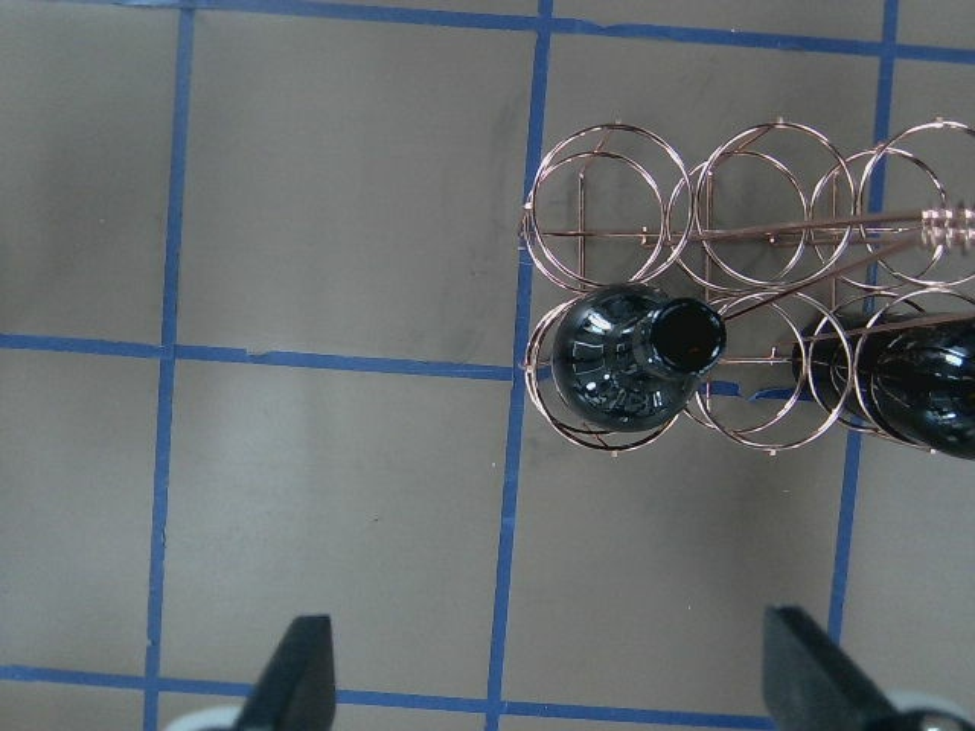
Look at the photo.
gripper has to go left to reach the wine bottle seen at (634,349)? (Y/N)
N
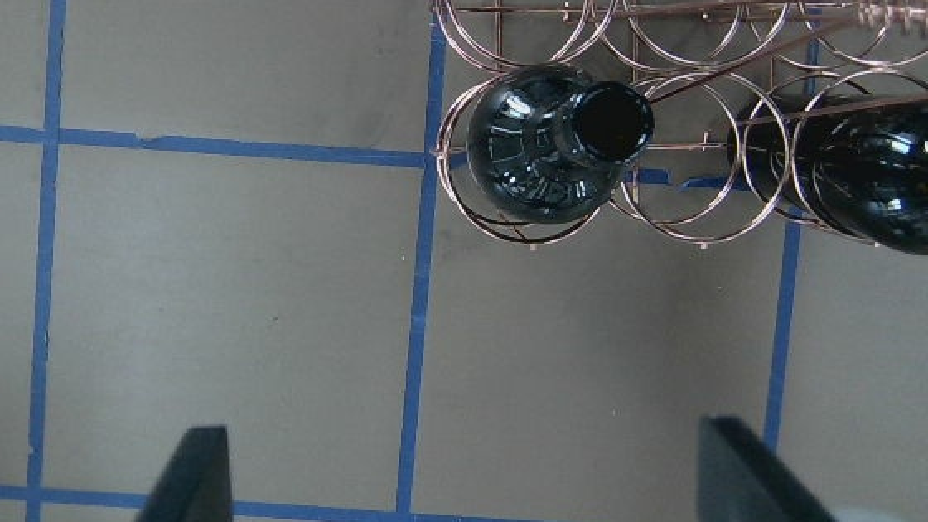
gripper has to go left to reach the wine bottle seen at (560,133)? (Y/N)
N
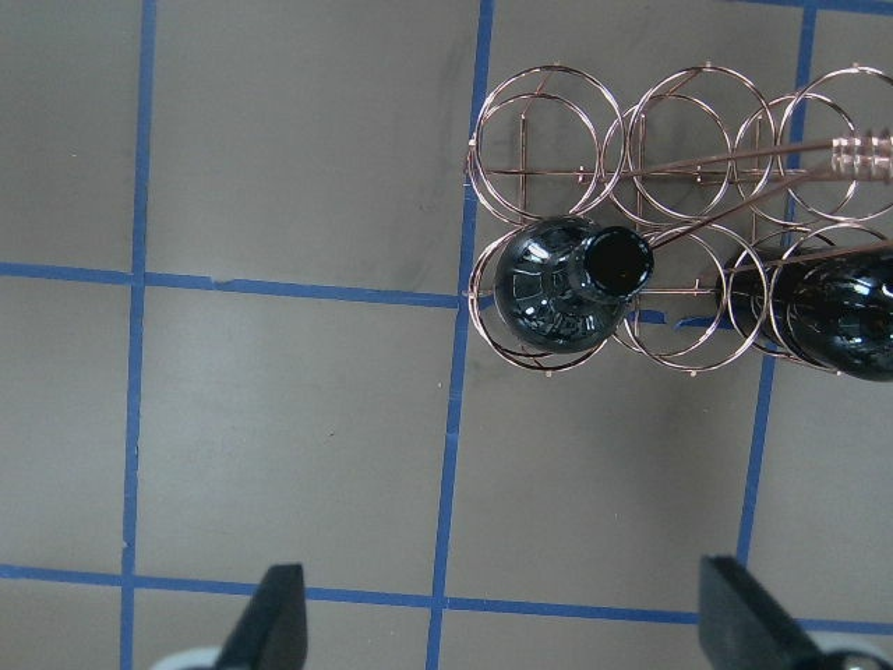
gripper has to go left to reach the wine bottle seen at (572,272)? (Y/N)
N
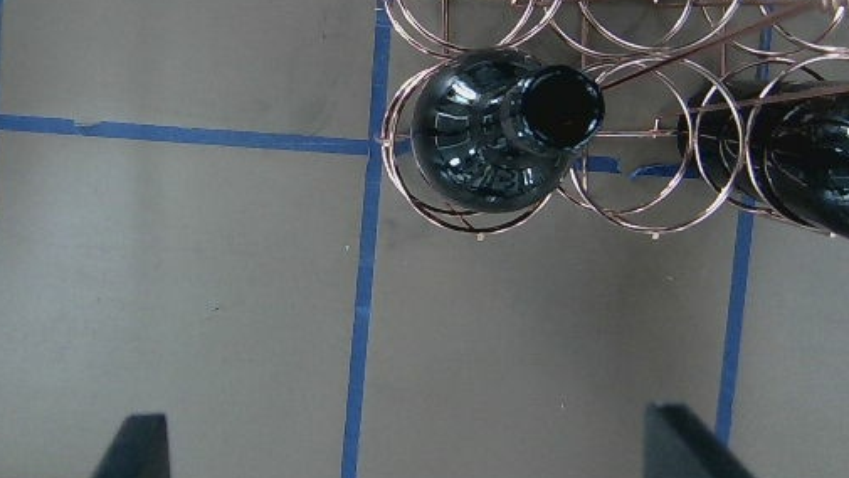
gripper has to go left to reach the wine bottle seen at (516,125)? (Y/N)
N
